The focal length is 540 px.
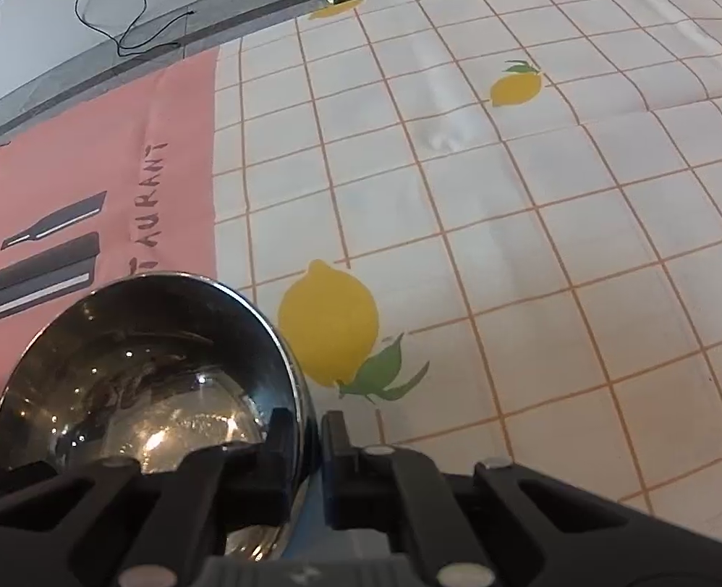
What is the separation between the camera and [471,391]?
223 millimetres

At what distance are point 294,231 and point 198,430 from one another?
0.141 meters

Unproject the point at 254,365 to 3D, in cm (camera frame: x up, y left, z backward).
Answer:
(-2.3, 3.4, -17.0)

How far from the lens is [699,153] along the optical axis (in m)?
0.259

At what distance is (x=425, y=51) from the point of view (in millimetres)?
348

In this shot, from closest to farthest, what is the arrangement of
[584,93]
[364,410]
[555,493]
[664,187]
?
1. [555,493]
2. [364,410]
3. [664,187]
4. [584,93]

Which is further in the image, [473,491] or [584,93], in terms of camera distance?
[584,93]

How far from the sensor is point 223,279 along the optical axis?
0.922 feet

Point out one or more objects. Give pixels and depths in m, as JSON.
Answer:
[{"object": "lemon-print tablecloth", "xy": [570, 242], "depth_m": 0.249}]

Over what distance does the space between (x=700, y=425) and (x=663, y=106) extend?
19.5cm

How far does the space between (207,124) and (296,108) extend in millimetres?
65

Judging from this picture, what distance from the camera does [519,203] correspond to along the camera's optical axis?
0.876 ft

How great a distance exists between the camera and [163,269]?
0.294 meters

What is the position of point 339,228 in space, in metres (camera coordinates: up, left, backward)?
(0.034, 0.011, -0.282)

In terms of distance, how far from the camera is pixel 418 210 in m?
0.277

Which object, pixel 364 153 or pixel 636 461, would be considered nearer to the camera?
pixel 636 461

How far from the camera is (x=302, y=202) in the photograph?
29.7cm

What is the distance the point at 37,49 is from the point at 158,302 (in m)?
1.661
